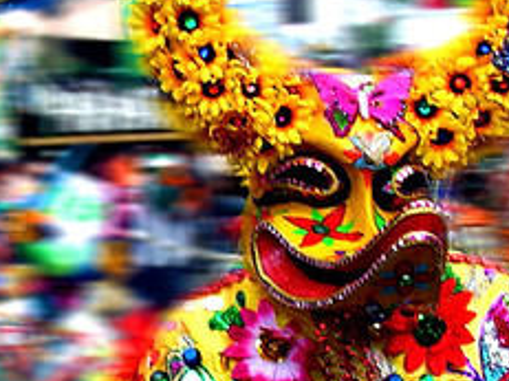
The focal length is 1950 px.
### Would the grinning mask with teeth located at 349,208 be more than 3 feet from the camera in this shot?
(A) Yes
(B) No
(A)

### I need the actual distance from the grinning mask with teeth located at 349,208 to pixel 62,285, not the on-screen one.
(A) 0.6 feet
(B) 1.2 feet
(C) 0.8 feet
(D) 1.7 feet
(B)

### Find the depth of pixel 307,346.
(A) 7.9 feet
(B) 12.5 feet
(A)

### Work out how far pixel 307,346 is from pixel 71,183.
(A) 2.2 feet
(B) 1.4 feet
(B)

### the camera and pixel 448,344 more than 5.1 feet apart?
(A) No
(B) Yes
(B)

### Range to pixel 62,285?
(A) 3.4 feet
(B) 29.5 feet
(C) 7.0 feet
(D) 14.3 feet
(C)

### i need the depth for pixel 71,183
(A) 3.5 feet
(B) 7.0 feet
(B)

